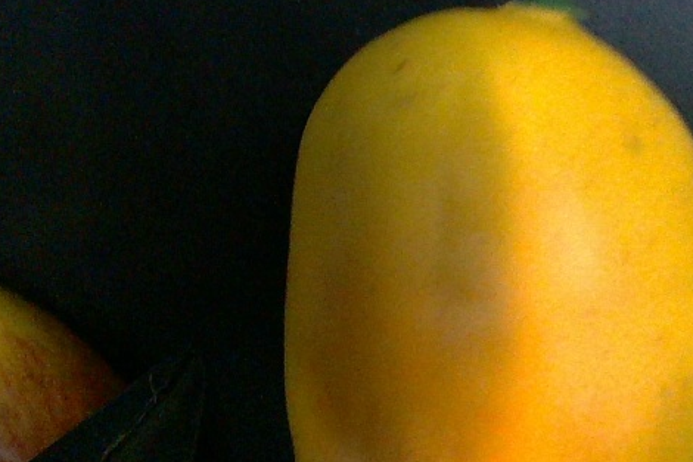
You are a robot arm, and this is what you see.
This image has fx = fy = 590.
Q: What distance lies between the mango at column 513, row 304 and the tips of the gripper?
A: Distance is 4.3 cm.
